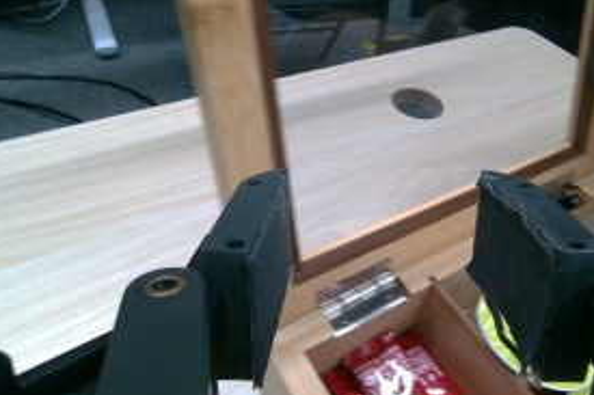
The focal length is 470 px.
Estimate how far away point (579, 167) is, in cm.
27.2
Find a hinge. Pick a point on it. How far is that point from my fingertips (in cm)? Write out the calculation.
Where the fingertips would meet: pixel (388, 212), depth ~ 11.2 cm
Hinge: pixel (363, 290), depth ~ 20.2 cm
Ahead = object depth - fingertip depth = 20.2 - 11.2 = 9.0 cm
Right of the fingertips ~ -0.2 cm
Down from the fingertips ~ 3.9 cm
Distance = sqrt(ahead**2 + right**2 + down**2) = sqrt(9.0**2 + (-0.2)**2 + 3.9**2) = 9.8 cm
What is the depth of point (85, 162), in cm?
33.5
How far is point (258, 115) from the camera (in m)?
0.149
